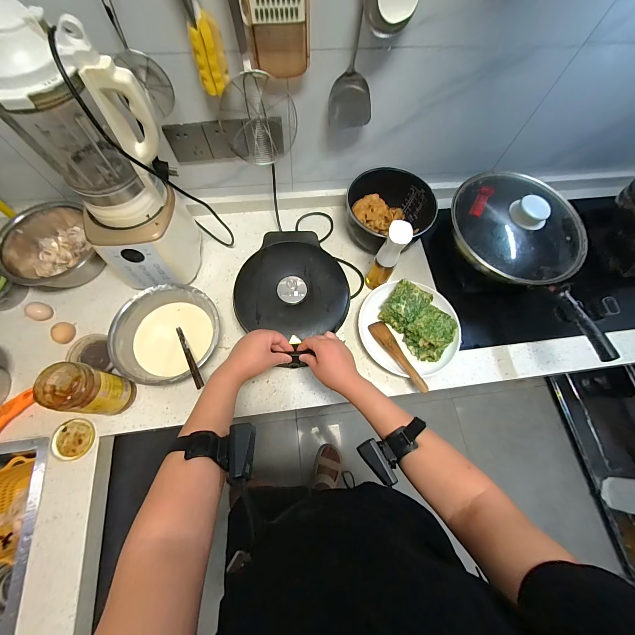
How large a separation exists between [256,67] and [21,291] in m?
0.756

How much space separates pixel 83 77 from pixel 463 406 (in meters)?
1.655

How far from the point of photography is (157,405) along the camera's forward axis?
0.641 metres

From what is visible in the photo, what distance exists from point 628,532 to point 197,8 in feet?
6.772

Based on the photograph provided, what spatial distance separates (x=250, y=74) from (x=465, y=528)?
0.785 metres

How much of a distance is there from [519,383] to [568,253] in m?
1.051

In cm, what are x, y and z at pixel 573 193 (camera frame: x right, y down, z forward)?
(77.5, -37.4, 85.8)

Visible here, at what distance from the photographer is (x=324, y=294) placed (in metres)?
0.666

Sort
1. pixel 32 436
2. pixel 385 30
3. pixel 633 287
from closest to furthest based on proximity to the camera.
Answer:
pixel 385 30, pixel 32 436, pixel 633 287

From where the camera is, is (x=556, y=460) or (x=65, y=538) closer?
(x=65, y=538)

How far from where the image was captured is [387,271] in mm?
698

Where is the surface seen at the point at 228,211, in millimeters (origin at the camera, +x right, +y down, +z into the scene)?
(-263, -312, 837)

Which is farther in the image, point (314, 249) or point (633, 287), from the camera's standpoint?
point (633, 287)

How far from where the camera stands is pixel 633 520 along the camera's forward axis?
1172 mm

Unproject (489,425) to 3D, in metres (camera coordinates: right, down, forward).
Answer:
(0.836, 0.523, 1.378)

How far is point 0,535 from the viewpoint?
2.248 ft

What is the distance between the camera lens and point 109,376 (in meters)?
0.557

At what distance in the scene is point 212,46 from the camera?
1.517ft

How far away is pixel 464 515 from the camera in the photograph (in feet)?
1.159

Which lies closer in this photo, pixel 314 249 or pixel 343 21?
pixel 343 21

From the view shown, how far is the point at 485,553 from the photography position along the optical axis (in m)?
0.310

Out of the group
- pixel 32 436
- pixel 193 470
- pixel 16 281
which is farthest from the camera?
pixel 16 281

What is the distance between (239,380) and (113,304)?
0.491 m
